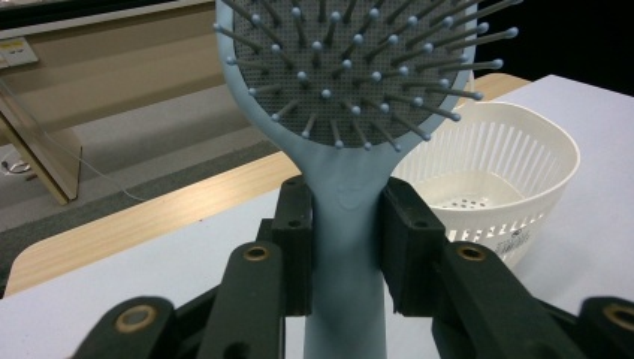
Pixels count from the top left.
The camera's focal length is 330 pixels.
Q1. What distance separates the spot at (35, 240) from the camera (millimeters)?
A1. Roughly 1296 mm.

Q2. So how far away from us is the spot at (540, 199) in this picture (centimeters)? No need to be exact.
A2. Depth: 19 cm.

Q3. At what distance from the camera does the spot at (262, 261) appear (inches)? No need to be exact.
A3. Roughly 3 in.

